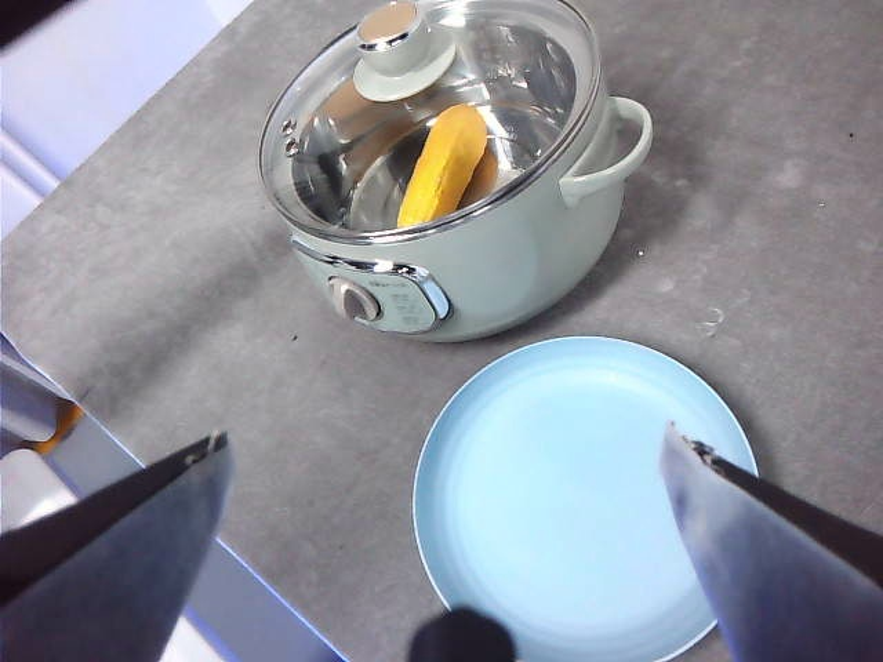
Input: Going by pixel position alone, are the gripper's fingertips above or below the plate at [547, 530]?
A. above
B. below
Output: A
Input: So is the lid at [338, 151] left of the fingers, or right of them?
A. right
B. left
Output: B
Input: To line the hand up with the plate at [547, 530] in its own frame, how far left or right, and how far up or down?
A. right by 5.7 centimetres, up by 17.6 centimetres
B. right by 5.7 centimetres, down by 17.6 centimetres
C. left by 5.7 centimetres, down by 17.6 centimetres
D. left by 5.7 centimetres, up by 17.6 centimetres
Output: B
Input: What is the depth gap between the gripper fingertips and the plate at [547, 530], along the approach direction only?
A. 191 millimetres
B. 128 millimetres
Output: A
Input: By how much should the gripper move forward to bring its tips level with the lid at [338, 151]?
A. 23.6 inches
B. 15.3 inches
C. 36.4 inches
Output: B
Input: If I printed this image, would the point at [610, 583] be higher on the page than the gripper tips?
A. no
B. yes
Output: A
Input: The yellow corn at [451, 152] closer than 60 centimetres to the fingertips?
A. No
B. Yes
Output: B
